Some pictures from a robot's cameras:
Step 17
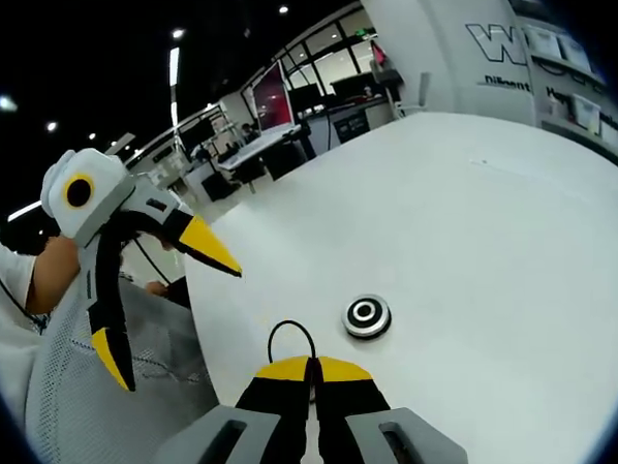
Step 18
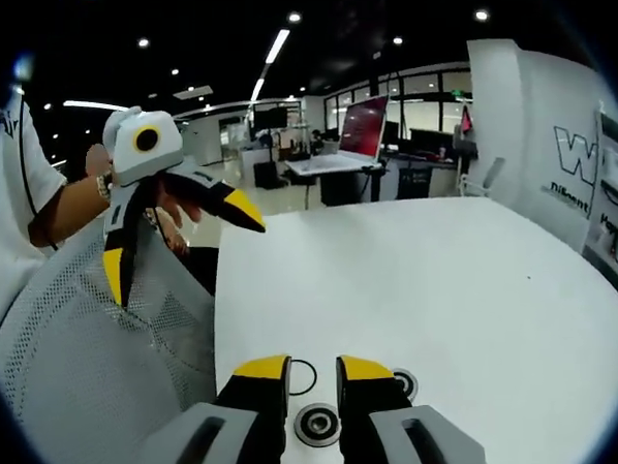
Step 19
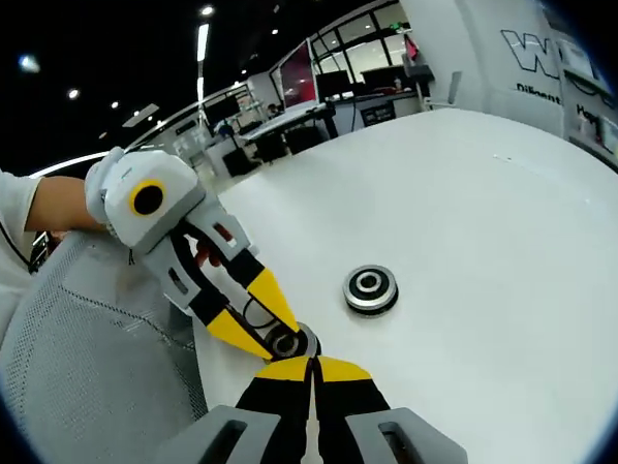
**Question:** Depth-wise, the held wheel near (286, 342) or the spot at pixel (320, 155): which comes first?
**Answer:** the held wheel near (286, 342)

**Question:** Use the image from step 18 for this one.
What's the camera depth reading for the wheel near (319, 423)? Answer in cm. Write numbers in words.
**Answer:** thirteen centimetres

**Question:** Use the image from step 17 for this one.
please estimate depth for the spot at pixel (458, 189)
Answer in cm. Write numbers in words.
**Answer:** twenty-nine centimetres

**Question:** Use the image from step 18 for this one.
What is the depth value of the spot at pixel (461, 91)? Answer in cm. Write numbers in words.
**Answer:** two hundred fourteen centimetres

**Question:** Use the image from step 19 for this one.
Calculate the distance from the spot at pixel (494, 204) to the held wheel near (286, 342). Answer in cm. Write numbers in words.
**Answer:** twenty-nine centimetres

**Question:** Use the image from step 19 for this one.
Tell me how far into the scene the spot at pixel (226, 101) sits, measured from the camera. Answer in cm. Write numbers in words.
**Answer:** two hundred eighty-four centimetres

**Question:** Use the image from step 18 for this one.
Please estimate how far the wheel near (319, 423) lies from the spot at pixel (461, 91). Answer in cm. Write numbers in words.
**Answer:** three hundred seventy-six centimetres

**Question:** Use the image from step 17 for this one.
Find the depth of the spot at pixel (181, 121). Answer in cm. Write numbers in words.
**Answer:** four hundred twenty centimetres

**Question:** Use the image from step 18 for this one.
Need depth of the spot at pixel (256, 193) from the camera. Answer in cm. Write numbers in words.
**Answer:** three hundred forty centimetres

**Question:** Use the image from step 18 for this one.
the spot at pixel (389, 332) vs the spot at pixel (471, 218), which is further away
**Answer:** the spot at pixel (471, 218)

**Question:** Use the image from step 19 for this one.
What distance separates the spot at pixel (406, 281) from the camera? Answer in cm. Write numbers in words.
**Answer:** seventeen centimetres

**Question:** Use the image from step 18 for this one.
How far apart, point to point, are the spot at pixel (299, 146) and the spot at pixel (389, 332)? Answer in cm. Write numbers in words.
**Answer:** four hundred sixty-one centimetres

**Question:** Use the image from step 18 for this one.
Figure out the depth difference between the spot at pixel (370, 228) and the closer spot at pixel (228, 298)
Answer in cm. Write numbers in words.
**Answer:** twenty centimetres

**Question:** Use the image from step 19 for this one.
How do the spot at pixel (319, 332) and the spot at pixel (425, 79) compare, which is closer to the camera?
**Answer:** the spot at pixel (319, 332)

